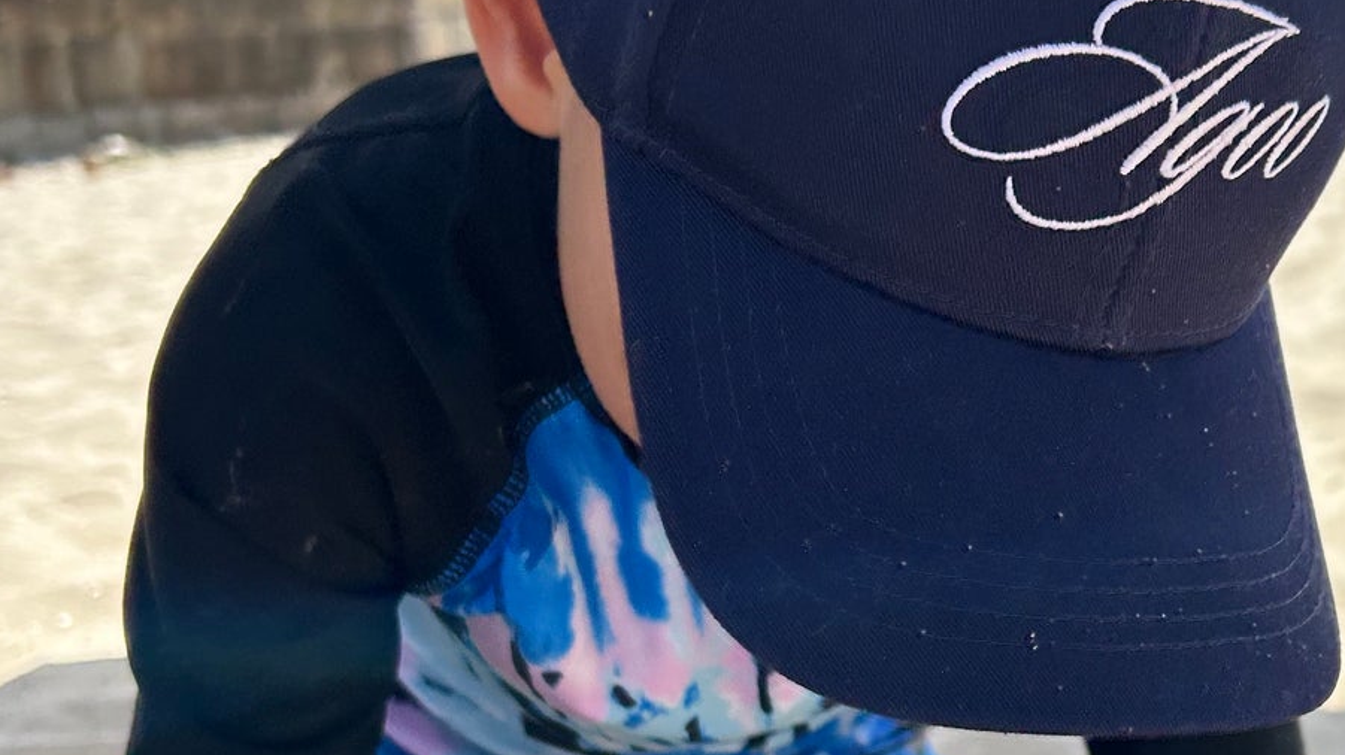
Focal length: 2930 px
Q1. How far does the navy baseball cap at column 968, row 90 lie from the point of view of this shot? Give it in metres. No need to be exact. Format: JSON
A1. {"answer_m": 0.50}

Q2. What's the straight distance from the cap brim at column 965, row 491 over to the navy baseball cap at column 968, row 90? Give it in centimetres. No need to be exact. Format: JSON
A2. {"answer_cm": 7}

